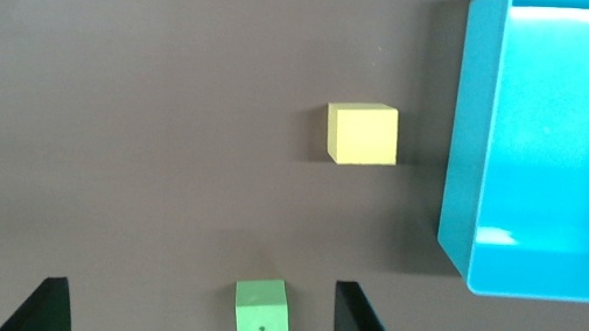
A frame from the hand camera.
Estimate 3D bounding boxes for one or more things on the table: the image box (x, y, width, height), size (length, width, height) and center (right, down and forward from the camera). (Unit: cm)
yellow cube: [328, 103, 71, 61], [6.9, 6.3, 6.2], [7.0, -4.0, 51.8] cm

